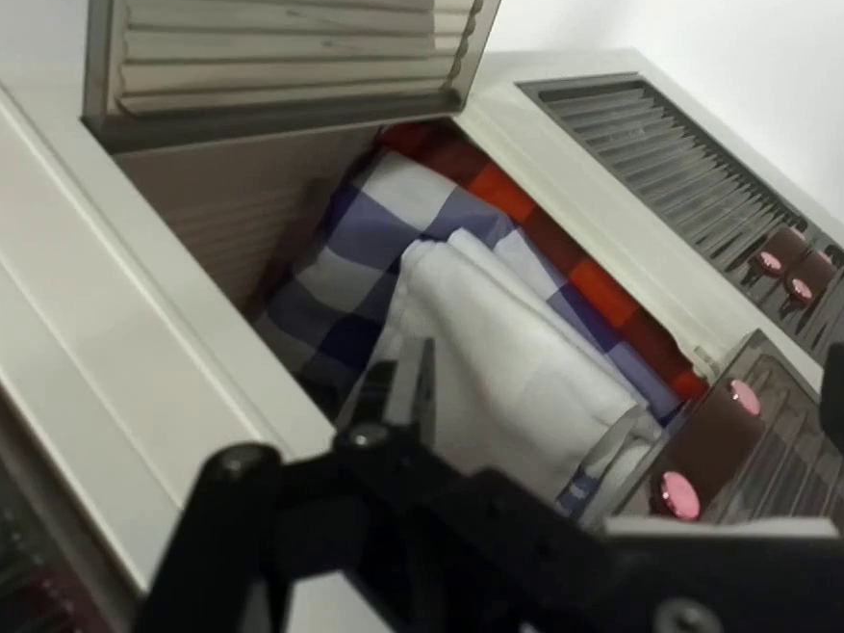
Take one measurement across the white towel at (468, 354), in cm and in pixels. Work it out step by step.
True span ≈ 14.7 cm
Edge pixels: (397, 283), (581, 467)
Span in the image = √((581 − 397)² + (467 − 283)²) = 260 px
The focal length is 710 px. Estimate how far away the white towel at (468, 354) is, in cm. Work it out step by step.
Distance = focal length × true span ÷ span in the image = 710 × 14.7 ÷ 260 = 40.1 cm
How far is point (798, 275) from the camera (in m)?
0.46
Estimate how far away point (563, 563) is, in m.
0.08
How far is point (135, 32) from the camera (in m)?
0.24
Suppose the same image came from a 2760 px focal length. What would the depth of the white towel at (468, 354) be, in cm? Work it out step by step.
Distance = focal length × true span ÷ span in the image = 2760 × 14.7 ÷ 260 = 156.0 cm
